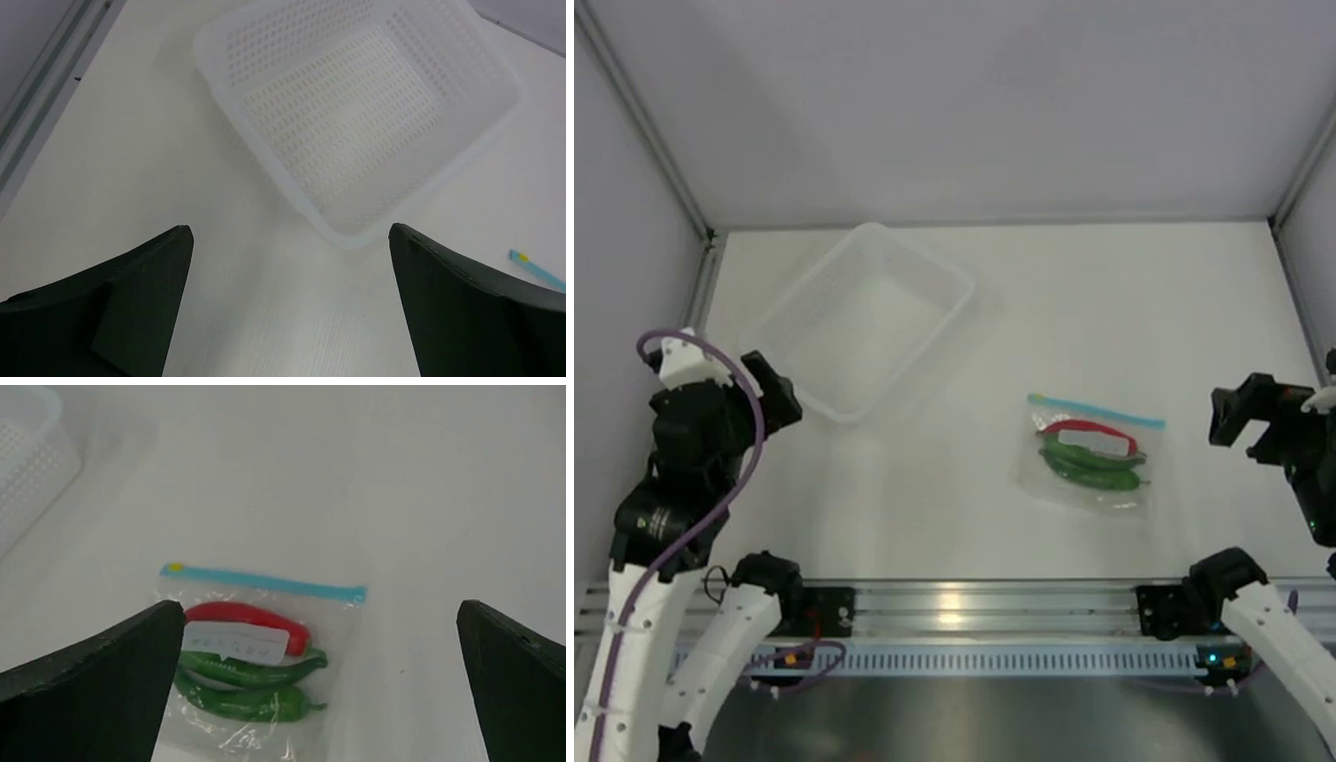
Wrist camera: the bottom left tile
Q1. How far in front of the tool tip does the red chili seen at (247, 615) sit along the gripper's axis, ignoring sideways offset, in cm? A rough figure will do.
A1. 16 centimeters

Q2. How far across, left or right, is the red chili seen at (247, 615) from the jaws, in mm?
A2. 77 millimeters to the left

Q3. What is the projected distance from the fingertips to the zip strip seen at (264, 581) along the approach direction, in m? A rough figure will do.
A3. 0.21 meters

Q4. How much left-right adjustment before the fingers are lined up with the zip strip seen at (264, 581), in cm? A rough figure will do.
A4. 6 centimeters to the left

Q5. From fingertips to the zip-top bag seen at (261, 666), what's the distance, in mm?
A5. 304 millimeters

